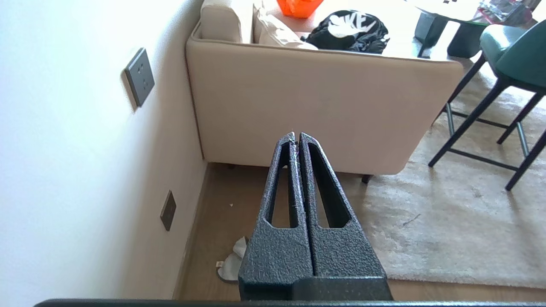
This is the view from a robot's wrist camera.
distance camera to the sofa near column 316, row 106 ... 36.8 inches
the cloth near column 233, row 261 vs the floor near column 226, row 204 nearer ... the cloth
pixel column 319, row 30 distance from viewpoint ... 51.3 inches
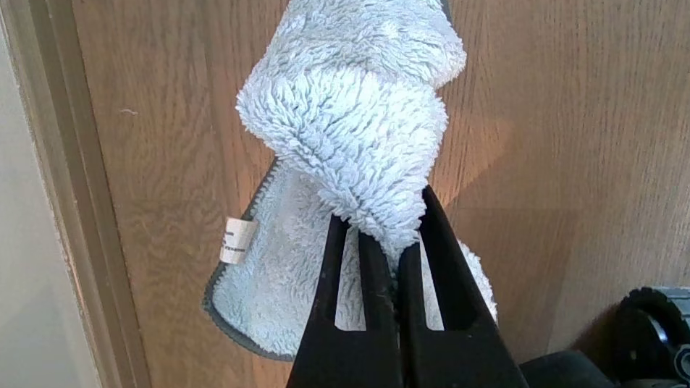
distance camera to pixel column 201, row 45 ... 17.5 inches
pixel column 184, row 23 vs pixel column 540, row 317 nearer ... pixel column 184, row 23
pixel column 452, row 176 distance from viewpoint ... 19.6 inches
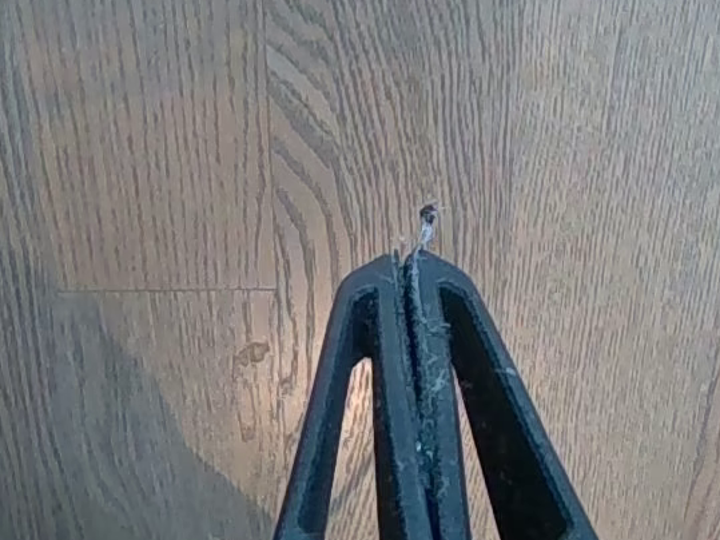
distance camera to pixel column 102, row 106 ... 17.5 inches
pixel column 162, row 524 vs pixel column 591, row 35 nearer ... pixel column 591, row 35
pixel column 170, row 366 distance from viewpoint ... 19.6 inches
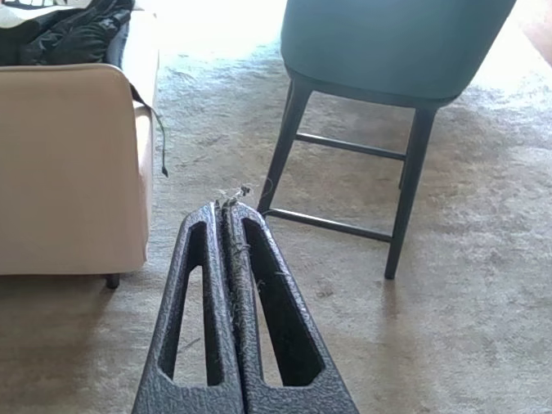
distance camera to the chair near column 389, row 42 ... 40.4 inches
pixel column 504, row 302 vs pixel column 214, row 132 nearer ... pixel column 504, row 302
pixel column 457, row 249 distance from viewpoint ... 61.3 inches
